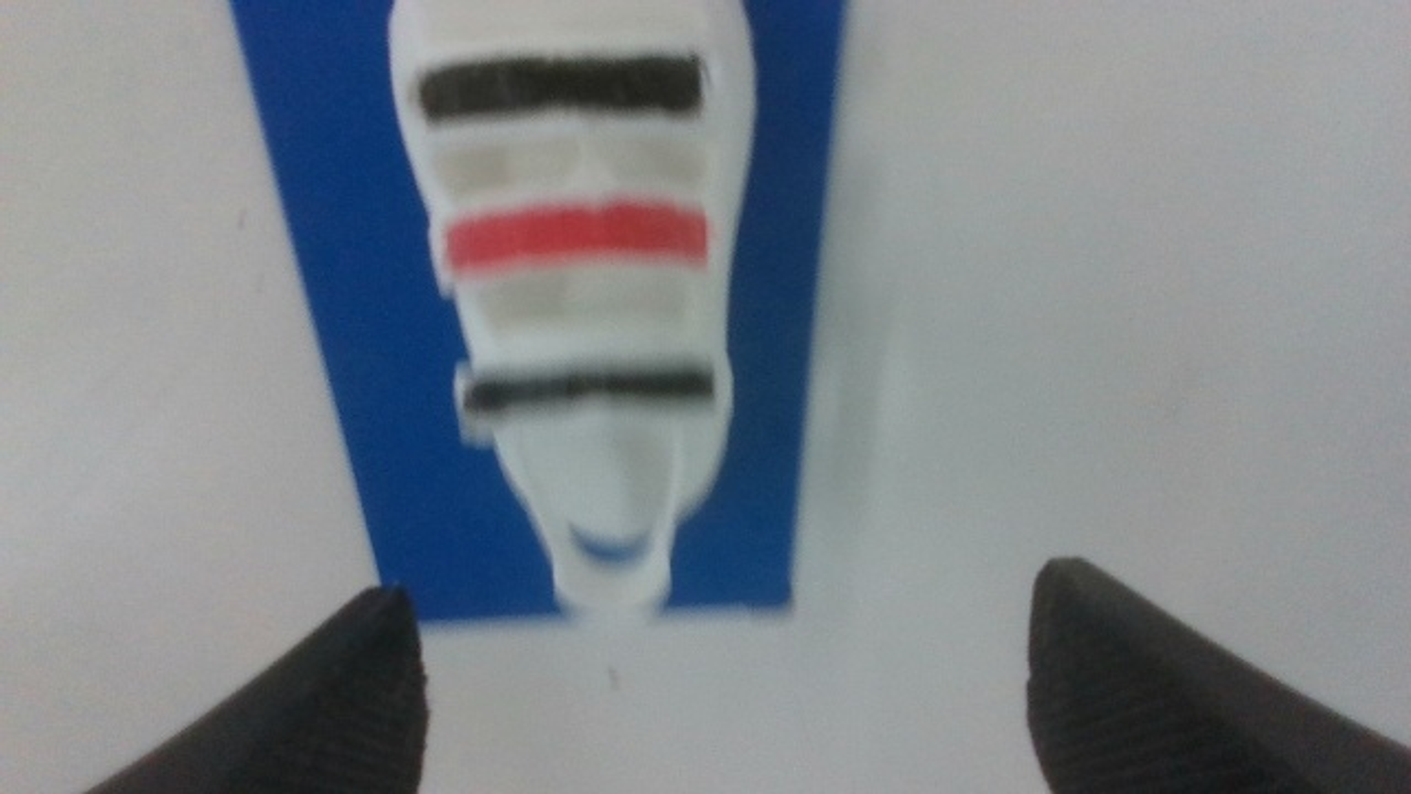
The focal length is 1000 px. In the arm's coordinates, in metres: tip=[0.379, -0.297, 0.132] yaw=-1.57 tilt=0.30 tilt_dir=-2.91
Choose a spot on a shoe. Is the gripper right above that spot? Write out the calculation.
Shoe: at (578, 287)
Going straight down, the gripper lands at: (698, 319)
Gap right in the image ~ -0.020 m
Gap up in the image ~ 0.009 m
Image right, in the arm's axes = (cos(yaw), sin(yaw)) = (cos(-1.57), sin(-1.57)) = (0.001, -1.000)
Image up, in the arm's axes = (-sin(yaw), cos(yaw)) = (1.000, 0.001)
Move = gap right * image right + gap up * image up = -0.020 * (0.001, -1.000) + 0.009 * (1.000, 0.001) = (0.009, 0.020) m
Goal = tip + move = (0.379, -0.297) + (0.009, 0.020) = (0.388, -0.277) m
Length of the move = sqrt(0.009**2 + 0.020**2) = 0.022 m
Lined up (within 0.02 m)? 0.022 >= 0.02, so no
